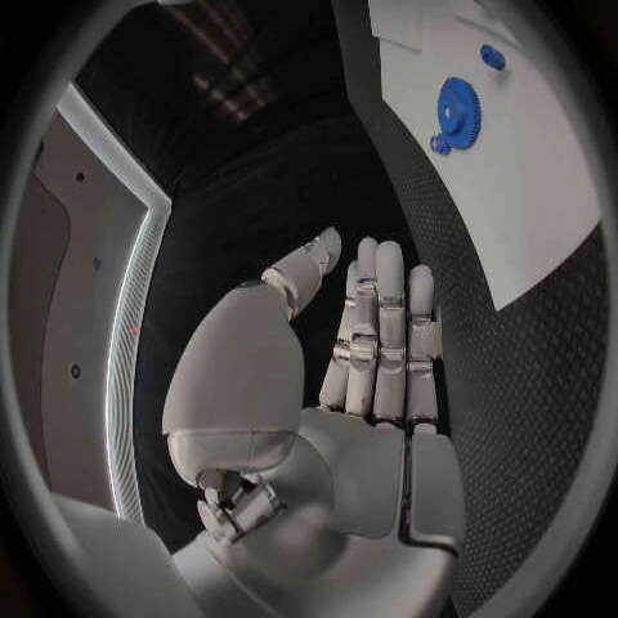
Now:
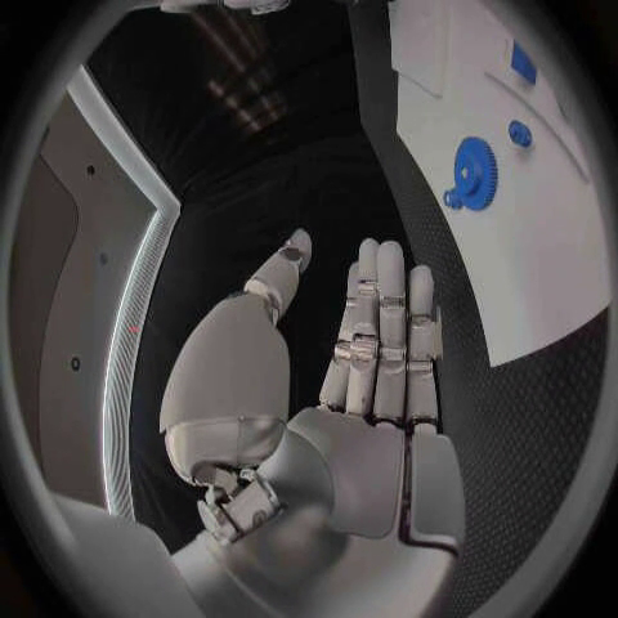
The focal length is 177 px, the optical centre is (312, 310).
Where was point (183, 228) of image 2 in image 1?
[175, 225]
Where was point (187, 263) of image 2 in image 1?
[181, 259]
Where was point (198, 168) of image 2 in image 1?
[187, 163]
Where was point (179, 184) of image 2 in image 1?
[169, 181]
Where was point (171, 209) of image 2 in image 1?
[162, 207]
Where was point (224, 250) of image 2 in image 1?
[217, 241]
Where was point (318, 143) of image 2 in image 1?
[307, 127]
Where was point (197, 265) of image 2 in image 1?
[191, 260]
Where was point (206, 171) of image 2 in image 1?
[195, 166]
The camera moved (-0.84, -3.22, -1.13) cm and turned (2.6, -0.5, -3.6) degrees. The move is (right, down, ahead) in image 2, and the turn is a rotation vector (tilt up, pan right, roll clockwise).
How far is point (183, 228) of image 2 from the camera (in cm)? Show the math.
Match in image 1: (175, 225)
Lens distortion: too large to triangulate
Depth by eye: about 130.1 cm
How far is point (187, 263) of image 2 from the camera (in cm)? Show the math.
Match in image 1: (181, 259)
Lens distortion: too large to triangulate
Depth by eye: about 114.3 cm
